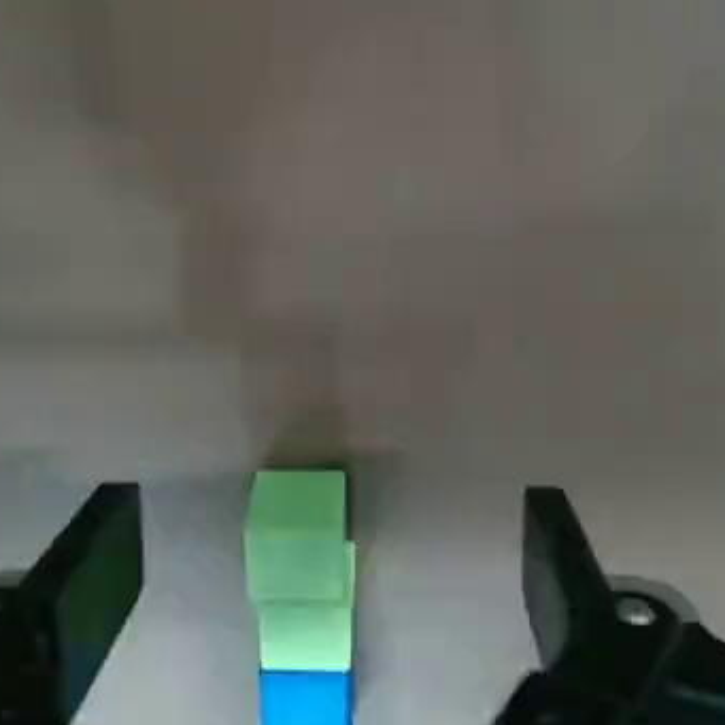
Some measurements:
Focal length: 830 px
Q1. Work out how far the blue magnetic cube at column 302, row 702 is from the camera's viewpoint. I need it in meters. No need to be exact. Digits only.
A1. 0.18

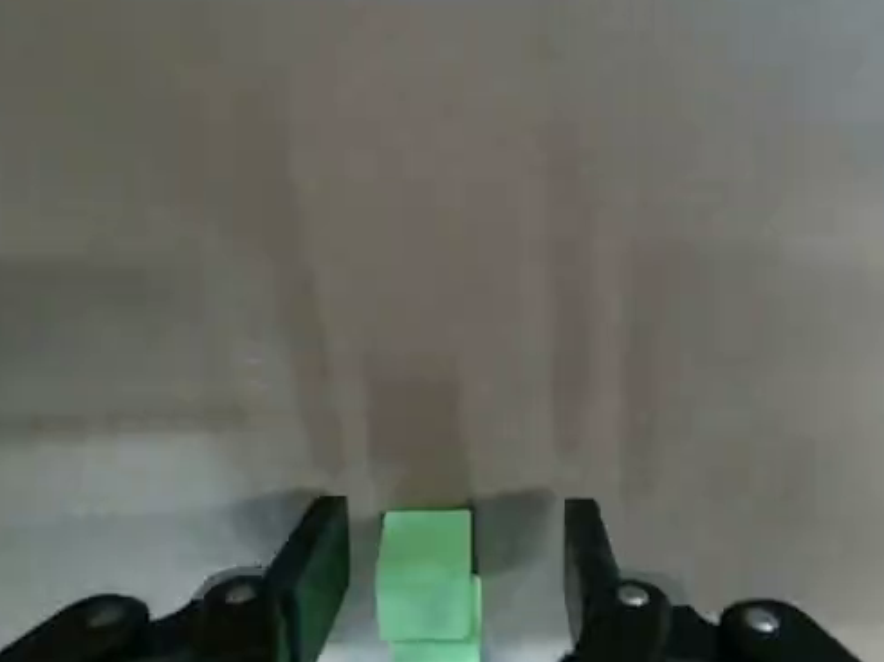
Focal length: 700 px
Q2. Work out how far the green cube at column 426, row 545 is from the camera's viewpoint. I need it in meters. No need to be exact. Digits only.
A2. 0.15

